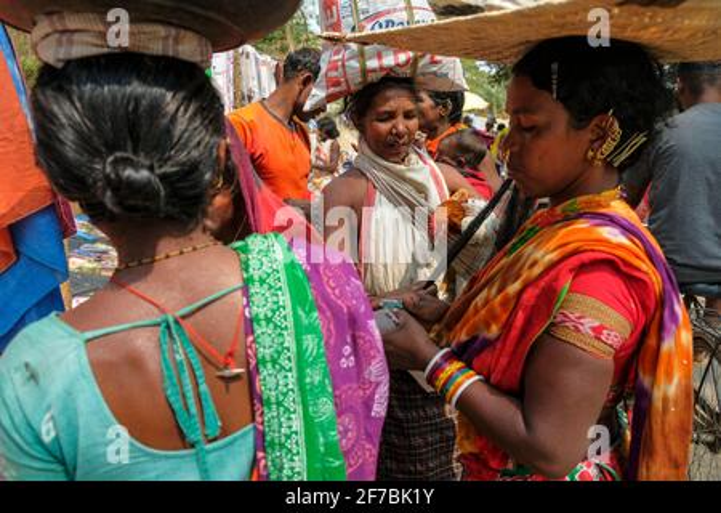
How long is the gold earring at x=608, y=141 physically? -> 59 mm
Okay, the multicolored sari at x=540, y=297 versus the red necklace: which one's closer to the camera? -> The red necklace
